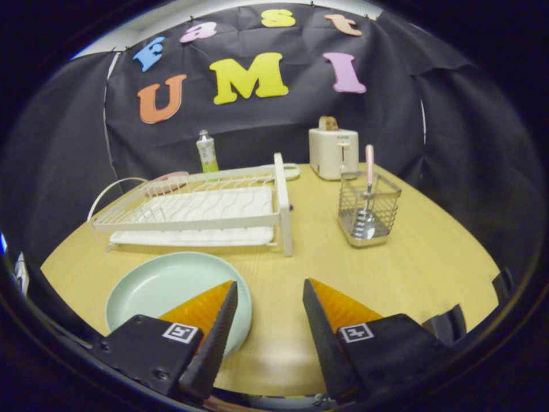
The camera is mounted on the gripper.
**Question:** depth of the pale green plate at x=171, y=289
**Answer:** 18.5 cm

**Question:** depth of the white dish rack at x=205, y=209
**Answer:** 38.7 cm

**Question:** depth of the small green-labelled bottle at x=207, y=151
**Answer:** 54.8 cm

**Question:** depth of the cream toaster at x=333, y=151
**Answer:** 46.8 cm

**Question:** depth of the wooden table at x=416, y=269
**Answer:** 17.8 cm

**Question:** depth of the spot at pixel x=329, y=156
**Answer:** 48.1 cm

